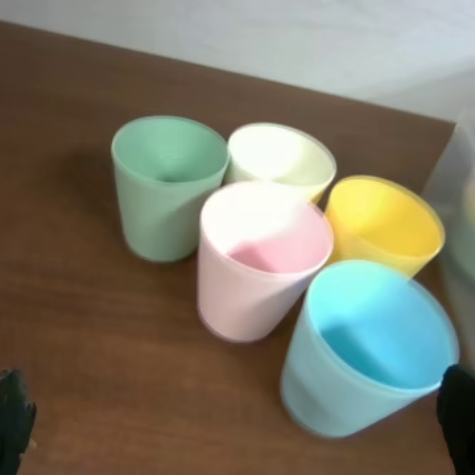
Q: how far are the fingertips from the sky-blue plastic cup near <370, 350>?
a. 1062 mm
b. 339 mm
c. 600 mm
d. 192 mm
d
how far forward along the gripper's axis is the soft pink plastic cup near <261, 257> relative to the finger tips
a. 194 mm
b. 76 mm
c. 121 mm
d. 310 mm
a
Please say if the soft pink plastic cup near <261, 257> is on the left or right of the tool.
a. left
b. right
b
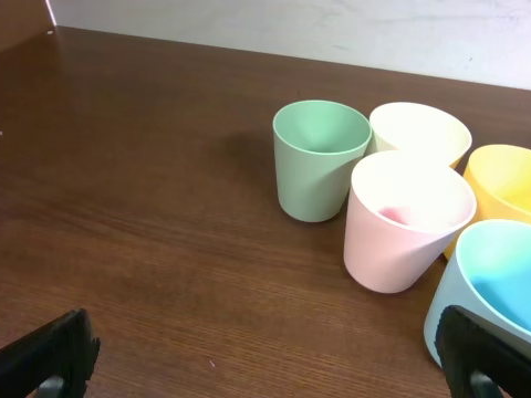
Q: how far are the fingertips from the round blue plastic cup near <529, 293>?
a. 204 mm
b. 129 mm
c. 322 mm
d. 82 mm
a
